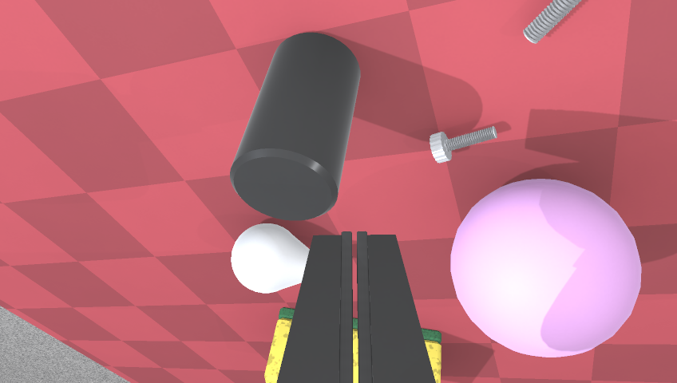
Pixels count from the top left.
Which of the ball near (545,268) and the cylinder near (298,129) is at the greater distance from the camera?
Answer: the ball
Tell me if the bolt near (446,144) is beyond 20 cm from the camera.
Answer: no
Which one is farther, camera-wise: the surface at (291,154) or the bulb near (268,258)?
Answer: the bulb near (268,258)
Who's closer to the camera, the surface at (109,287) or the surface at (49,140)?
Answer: the surface at (49,140)
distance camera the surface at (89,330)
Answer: approx. 36.0 cm
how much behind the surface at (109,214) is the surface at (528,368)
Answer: approx. 6.5 cm
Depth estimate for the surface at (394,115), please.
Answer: approx. 16.0 cm
